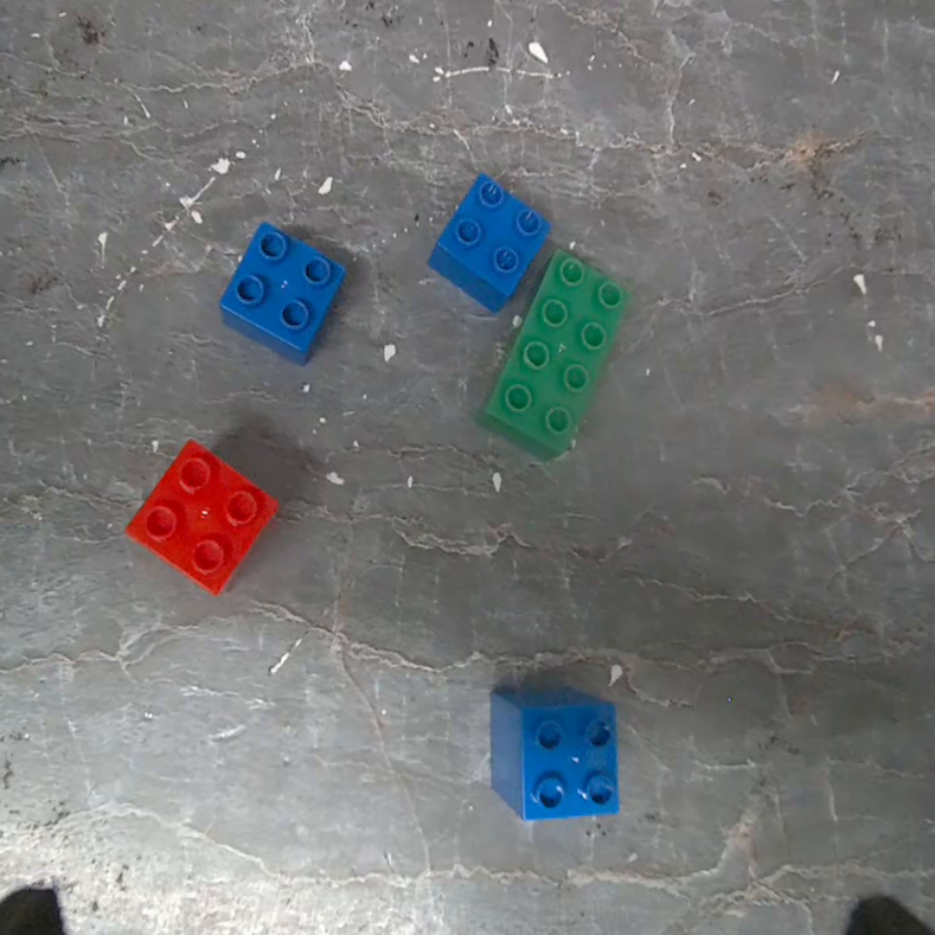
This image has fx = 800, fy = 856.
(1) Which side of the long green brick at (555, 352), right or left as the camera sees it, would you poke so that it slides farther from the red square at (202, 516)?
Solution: left
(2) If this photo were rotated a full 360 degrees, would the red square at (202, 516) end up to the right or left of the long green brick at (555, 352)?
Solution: left
